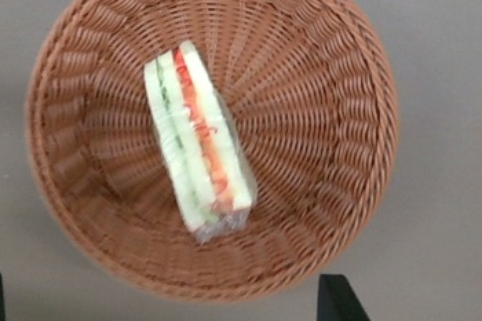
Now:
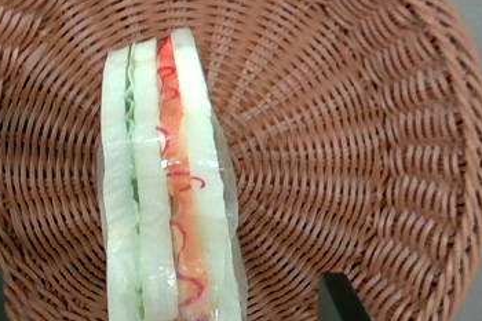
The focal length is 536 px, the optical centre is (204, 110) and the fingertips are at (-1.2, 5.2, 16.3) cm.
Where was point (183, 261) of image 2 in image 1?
[213, 172]
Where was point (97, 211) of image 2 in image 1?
[159, 163]
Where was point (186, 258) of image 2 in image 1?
[214, 171]
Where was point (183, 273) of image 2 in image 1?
[213, 179]
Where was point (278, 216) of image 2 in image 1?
[272, 142]
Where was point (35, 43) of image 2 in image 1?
[97, 68]
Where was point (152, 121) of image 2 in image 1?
[180, 101]
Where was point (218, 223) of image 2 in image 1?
[228, 149]
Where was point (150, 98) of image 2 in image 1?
[176, 88]
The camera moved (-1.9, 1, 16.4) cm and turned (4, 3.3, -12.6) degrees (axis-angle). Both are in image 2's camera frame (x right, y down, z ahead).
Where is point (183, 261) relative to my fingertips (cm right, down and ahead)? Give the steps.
In image 1: (213, 172)
Lens distortion: small
Corrected for the turn = (213, 172) rotated by (-4, -3.3, 12.6) degrees = (164, 207)
Disparity in y = 207 - 261 = -54 px
Pixels from centre = 207 - 110 = 97 px
Depth = (focal length * move down - pixels from centre * move ahead) / disparity = (536 * 1 - 97 * 16.4) / (-54) = (536 - 1590.8) / (-54) = -1054.8 / (-54) = 19.5 cm
Right of the camera = (x - centre x) * depth / focal length = (183 - 204) * 19.5 / 536 = -0.8 cm
Down from the camera = (y - centre y) * depth / focal length = (261 - 110) * 19.5 / 536 = 5.5 cm
Offset = (right, down, depth) - fingertips = (-0.8, 5.5, 19.5) - (-1.2, 5.2, 16.3) = (0.4, 0.3, 3.2) cm
If I closed now, would that point be between the fingertips? no
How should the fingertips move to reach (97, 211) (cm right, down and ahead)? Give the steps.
In image 1: (159, 163)
Lens distortion: small
Corrected for the turn = (159, 163) rotated by (-4, -3.3, 12.6) degrees = (113, 187)
Disparity in y = 187 - 211 = -24 px
Pixels from centre = 187 - 110 = 77 px
Depth = (focal length * move down - pixels from centre * move ahead) / disparity = (536 * 1 - 77 * 16.4) / (-24) = (536 - 1262.8) / (-24) = -726.8 / (-24) = 30.3 cm
Right of the camera = (x - centre x) * depth / focal length = (97 - 204) * 30.3 / 536 = -6.0 cm
Down from the camera = (y - centre y) * depth / focal length = (211 - 110) * 30.3 / 536 = 5.7 cm
Offset = (right, down, depth) - fingertips = (-6.0, 5.7, 30.3) - (-1.2, 5.2, 16.3) = (-4.8, 0.5, 14.0) cm
If I closed now, would that point be between the fingertips? no
